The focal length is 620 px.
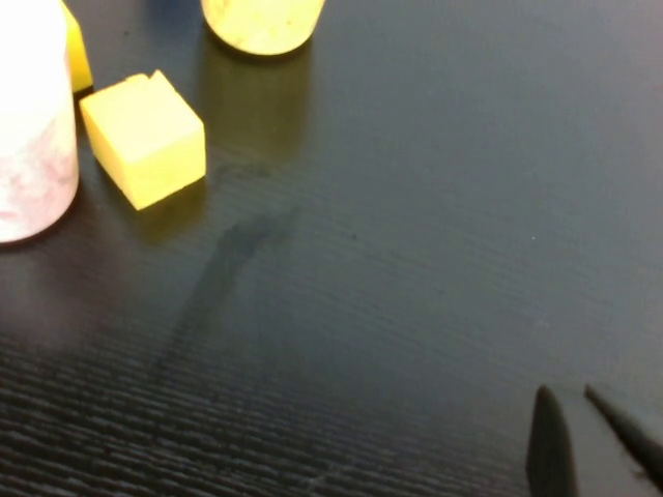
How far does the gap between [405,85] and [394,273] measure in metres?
0.119

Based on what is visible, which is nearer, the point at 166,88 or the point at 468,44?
the point at 166,88

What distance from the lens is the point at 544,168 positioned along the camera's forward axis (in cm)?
34.3

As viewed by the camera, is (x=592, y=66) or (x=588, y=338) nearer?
(x=588, y=338)

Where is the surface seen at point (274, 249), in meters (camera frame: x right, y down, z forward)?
(-0.023, -0.003, 0.289)

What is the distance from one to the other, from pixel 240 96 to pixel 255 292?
0.364 ft

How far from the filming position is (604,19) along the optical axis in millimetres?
411

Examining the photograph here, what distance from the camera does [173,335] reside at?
0.858 ft

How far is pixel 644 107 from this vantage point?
1.250 ft

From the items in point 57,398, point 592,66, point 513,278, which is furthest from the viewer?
point 592,66

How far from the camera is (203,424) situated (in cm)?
24.8

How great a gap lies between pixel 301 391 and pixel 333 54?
193mm

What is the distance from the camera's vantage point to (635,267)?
32.5 centimetres

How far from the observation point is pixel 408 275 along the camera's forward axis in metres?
0.296

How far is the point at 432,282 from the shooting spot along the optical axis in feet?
0.975

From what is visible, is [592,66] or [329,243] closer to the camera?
[329,243]

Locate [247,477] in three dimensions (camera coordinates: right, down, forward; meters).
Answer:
(-0.029, 0.086, 0.242)

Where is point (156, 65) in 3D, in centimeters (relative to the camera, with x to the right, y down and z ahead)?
(-8.5, -9.8, 32.4)

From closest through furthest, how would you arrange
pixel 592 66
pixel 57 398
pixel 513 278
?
pixel 57 398
pixel 513 278
pixel 592 66

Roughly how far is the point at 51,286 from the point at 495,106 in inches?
9.89

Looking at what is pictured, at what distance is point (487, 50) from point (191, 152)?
0.201 m

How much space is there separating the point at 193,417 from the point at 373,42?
0.233m

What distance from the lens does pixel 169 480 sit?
0.236 meters
